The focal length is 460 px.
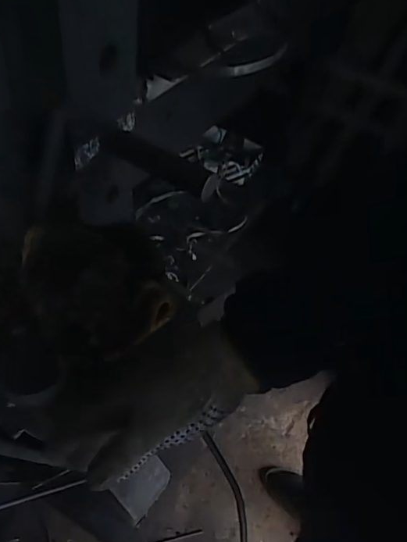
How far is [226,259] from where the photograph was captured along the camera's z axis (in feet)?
3.983

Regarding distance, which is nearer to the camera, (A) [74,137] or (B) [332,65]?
(A) [74,137]

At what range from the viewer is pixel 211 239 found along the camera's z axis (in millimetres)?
1269

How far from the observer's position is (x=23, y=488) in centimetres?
65.9

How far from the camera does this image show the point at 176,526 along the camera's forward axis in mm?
1101

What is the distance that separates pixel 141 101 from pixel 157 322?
38.4 cm

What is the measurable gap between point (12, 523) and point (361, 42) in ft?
4.561

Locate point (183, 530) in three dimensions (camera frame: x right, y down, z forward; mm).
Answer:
(-47, 676, 1100)

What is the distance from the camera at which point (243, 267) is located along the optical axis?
120.5 cm

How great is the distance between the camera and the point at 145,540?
3.501 feet

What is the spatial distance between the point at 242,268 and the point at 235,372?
0.900 m

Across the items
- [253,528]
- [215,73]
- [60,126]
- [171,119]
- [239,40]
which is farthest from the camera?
[253,528]

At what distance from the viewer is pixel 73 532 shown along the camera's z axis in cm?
63.6

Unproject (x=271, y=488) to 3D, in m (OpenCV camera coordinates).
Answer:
(0.190, 0.605, 1.223)

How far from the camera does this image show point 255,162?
1489 millimetres

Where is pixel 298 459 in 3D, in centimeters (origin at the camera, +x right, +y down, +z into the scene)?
(27.0, 53.7, 127.3)

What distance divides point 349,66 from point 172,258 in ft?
2.276

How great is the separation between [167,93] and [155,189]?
0.583 m

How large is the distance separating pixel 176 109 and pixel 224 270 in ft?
1.598

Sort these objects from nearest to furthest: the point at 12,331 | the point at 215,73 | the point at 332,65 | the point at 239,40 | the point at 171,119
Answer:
1. the point at 12,331
2. the point at 215,73
3. the point at 239,40
4. the point at 171,119
5. the point at 332,65

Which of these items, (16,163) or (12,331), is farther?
(16,163)

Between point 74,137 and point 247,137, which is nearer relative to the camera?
point 74,137

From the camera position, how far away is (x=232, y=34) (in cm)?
72.9
